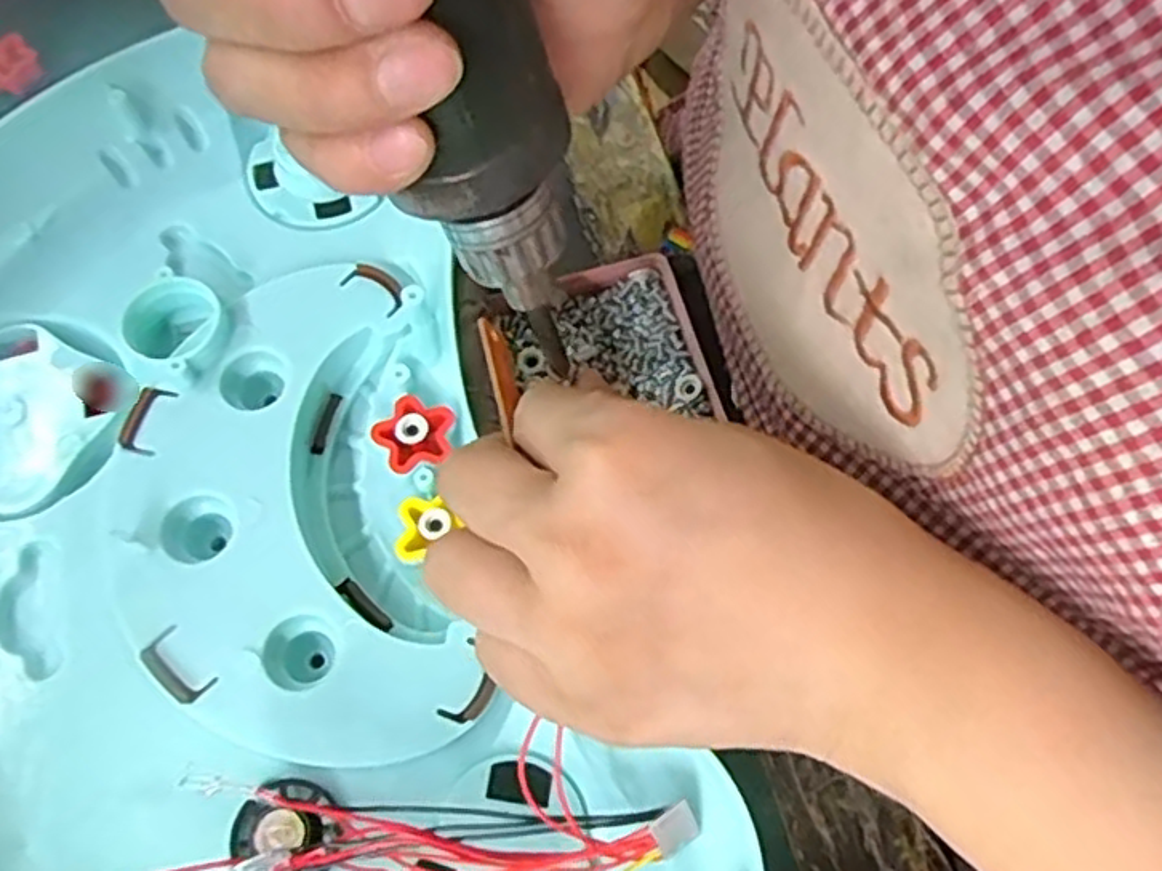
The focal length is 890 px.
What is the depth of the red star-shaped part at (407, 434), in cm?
29.0
